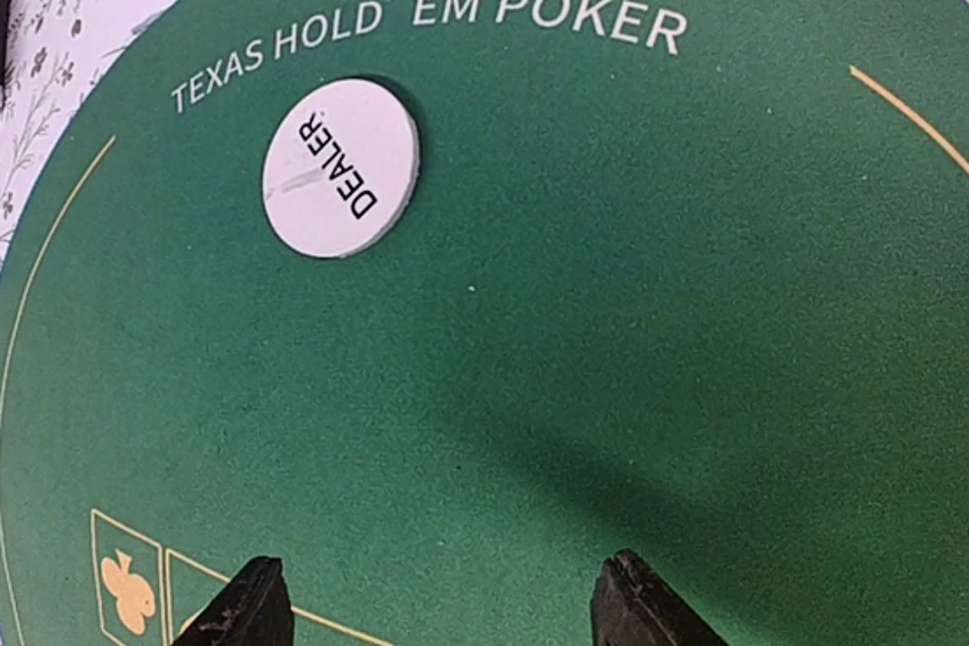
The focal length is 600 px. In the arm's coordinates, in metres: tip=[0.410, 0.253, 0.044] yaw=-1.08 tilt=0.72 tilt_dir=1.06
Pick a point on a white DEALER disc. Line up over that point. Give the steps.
White DEALER disc: at (344, 156)
Spot straight below the gripper: (505, 536)
Error right in the picture ≈ -0.038 m
Error up in the picture ≈ 0.091 m
Picture right, in the arm's axes = (cos(yaw), sin(yaw)) = (cos(-1.08), sin(-1.08)) = (0.471, -0.882)
Picture up, in the arm's axes = (-sin(yaw), cos(yaw)) = (0.882, 0.471)
Move = error right · picture right + error up · picture up = -0.038 · (0.471, -0.882) + 0.091 · (0.882, 0.471) = (0.062, 0.076) m
Target = tip + move = (0.410, 0.253) + (0.062, 0.076) = (0.472, 0.329) m
Length of the move = √(0.062² + 0.076²) = 0.098 m
Already lined up (within 0.02 m)? 0.098 ≥ 0.02, so no
